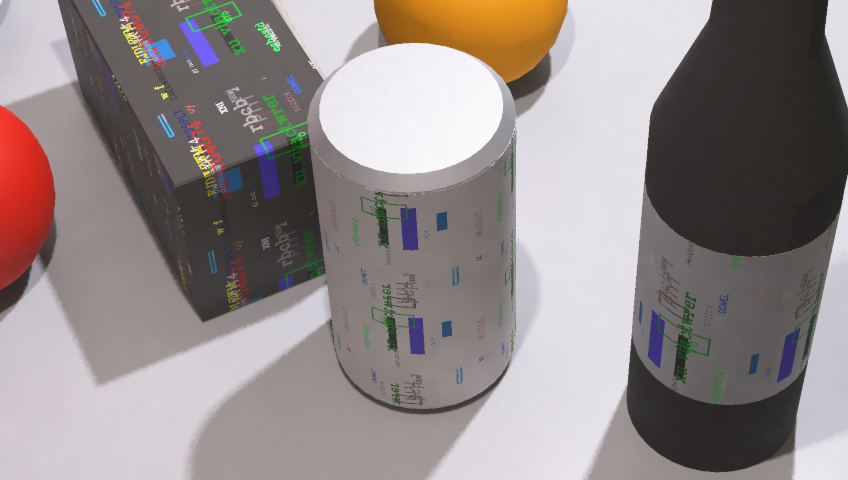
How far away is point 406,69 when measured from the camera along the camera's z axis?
565mm

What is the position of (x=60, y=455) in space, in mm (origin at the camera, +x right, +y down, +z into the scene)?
(-128, 76, 620)

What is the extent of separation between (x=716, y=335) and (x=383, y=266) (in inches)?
4.23

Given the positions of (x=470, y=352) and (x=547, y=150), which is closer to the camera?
(x=470, y=352)

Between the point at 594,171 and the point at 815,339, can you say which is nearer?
the point at 815,339

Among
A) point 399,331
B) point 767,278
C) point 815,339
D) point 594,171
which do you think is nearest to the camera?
point 767,278

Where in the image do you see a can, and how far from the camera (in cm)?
(418, 221), 54.6 cm

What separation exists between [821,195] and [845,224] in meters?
0.177

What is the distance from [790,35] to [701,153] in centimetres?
4.6

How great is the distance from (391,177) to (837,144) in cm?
13.2

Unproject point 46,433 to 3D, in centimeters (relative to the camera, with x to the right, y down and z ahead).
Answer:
(-13.4, 6.9, 62.6)

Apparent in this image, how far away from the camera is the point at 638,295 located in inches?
22.51

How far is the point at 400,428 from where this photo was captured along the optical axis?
24.47 inches

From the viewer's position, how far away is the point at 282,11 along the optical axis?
2.499 ft

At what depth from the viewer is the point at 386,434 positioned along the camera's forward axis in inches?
24.41

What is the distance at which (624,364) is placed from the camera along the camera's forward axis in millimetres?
636

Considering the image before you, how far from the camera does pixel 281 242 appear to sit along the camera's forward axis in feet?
2.114

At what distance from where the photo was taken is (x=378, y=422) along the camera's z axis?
0.624 meters
